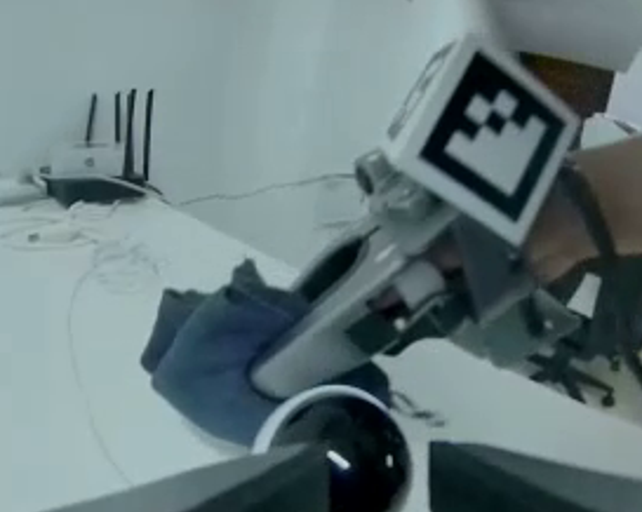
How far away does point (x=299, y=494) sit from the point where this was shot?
Point (x=299, y=494) sits 8.3 cm from the camera.
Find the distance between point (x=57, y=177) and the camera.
Relative to the camera, point (x=57, y=177) sits at a depth of 60.1 cm.
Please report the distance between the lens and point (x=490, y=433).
Point (x=490, y=433) lies at roughly 26.2 cm from the camera.
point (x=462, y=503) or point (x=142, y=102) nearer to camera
In the depth comparison of point (x=462, y=503) and point (x=142, y=102), the closer one is point (x=462, y=503).
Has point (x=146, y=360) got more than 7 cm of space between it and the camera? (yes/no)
Yes.
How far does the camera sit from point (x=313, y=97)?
The estimated depth of point (x=313, y=97) from the camera is 109.0 cm.
